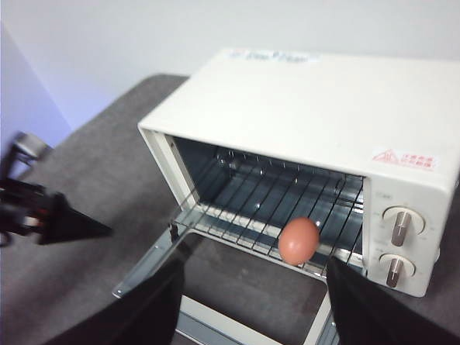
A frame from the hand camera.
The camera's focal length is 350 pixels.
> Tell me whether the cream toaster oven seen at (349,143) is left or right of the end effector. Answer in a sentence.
The cream toaster oven seen at (349,143) is positioned to the gripper's right.
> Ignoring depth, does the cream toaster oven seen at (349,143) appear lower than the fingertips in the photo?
Nope.
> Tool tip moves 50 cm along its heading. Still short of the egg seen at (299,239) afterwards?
Nope.
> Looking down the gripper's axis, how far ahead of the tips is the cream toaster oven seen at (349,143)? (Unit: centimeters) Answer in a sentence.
The cream toaster oven seen at (349,143) lies ahead of the gripper tips, along the gripper axis, by 22.8 cm.
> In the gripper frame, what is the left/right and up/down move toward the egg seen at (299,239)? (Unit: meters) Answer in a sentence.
Aligning the claw with the egg seen at (299,239) in gripper coordinates takes 0.051 m to the right and 0.131 m down.
